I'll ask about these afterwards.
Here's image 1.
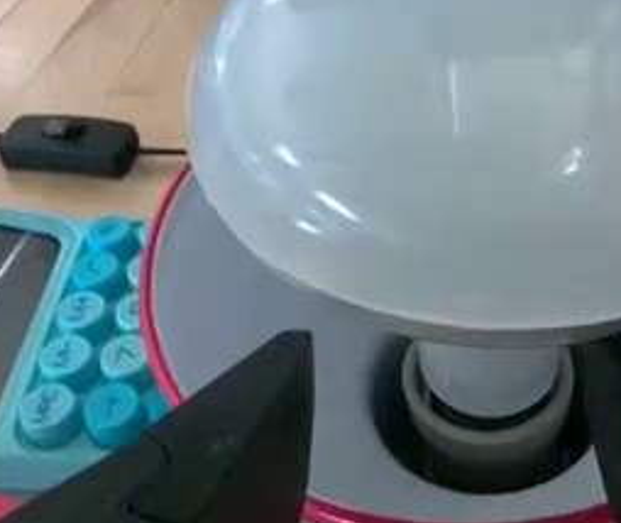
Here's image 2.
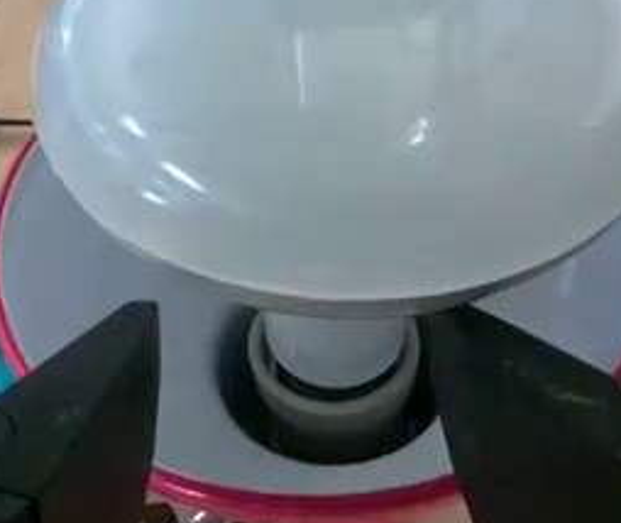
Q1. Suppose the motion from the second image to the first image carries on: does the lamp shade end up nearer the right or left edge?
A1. Right.

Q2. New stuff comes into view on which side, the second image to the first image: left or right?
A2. Left.

